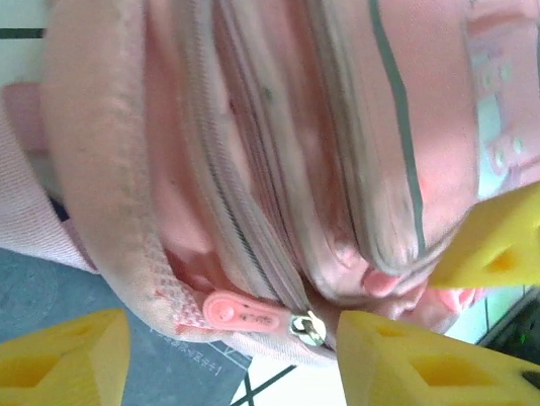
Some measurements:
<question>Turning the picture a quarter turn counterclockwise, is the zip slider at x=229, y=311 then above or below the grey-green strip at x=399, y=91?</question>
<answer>Below.</answer>
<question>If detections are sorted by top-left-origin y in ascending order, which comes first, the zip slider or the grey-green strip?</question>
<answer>The grey-green strip.</answer>
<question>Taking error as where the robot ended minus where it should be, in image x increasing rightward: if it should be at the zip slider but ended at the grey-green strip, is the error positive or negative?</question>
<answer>Positive.</answer>
